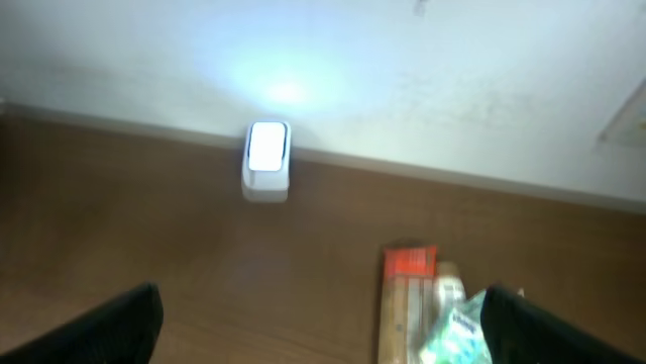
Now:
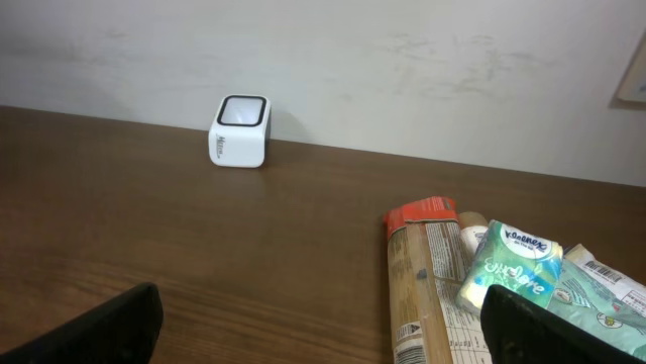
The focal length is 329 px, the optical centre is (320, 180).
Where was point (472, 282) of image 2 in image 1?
[426, 348]
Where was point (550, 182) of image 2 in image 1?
[535, 196]
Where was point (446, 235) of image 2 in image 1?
[421, 292]
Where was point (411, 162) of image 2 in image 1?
[415, 173]
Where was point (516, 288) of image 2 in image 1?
[452, 357]
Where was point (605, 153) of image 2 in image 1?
[589, 173]
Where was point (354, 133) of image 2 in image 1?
[366, 146]
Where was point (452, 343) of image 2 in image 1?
out of view
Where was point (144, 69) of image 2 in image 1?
[175, 88]
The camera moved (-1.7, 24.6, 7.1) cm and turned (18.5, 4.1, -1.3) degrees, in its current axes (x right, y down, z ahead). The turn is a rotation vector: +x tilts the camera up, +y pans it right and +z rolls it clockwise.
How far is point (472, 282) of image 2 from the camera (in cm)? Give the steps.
Same point in image 1: (426, 348)
Lens distortion: small
With the camera's turn undone = (426, 348) rotated by (-18.5, -4.1, 1.3) degrees = (419, 512)
Disparity in y = 512 - 282 = 230 px
Pixels from centre = 512 - 180 = 332 px
Depth = (focal length * move down - pixels from centre * move ahead) / disparity = (329 * 24.6 - 332 * 7.1) / 230 = (8093.4 - 2357.2) / 230 = 5736.2 / 230 = 24.9 cm
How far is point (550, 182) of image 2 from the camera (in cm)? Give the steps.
Same point in image 1: (535, 196)
Lens distortion: small
With the camera's turn undone = (535, 196) rotated by (-18.5, -4.1, 1.3) degrees = (515, 310)
Disparity in y = 310 - 182 = 128 px
Pixels from centre = 310 - 180 = 130 px
Depth = (focal length * move down - pixels from centre * move ahead) / disparity = (329 * 24.6 - 130 * 7.1) / 128 = (8093.4 - 923) / 128 = 7170.4 / 128 = 56.0 cm
